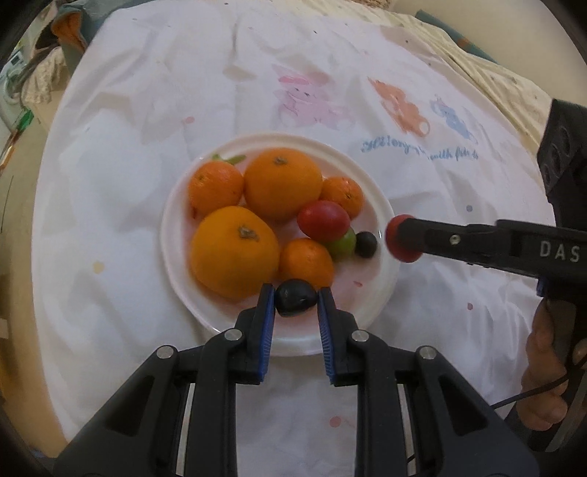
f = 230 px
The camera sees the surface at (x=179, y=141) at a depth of 19.3 centimetres.
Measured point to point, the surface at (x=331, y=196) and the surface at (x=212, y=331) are 13.7 centimetres apart.
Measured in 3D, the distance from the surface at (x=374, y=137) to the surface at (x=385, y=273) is 17.1 centimetres.
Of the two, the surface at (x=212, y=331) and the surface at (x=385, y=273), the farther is the surface at (x=385, y=273).
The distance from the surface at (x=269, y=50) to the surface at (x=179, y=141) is 26.1 centimetres.
